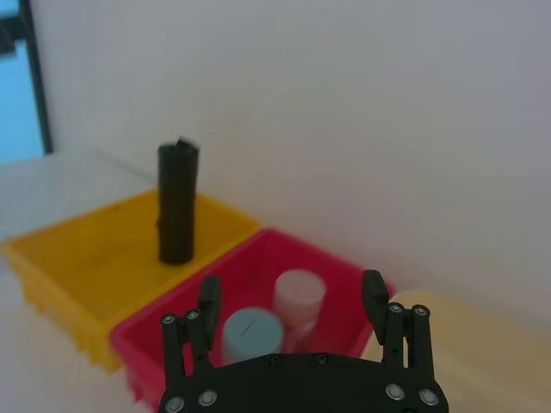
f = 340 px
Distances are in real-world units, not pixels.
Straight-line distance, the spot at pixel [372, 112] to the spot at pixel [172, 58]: 30 cm.
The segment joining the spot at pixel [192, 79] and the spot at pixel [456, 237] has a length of 41 cm.
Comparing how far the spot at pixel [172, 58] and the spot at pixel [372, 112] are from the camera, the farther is the spot at pixel [172, 58].
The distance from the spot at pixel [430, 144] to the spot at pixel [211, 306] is 31 cm.
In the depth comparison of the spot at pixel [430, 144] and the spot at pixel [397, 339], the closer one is the spot at pixel [397, 339].
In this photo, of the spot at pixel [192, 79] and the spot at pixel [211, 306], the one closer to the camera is the spot at pixel [211, 306].
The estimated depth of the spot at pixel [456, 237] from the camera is 38 cm.
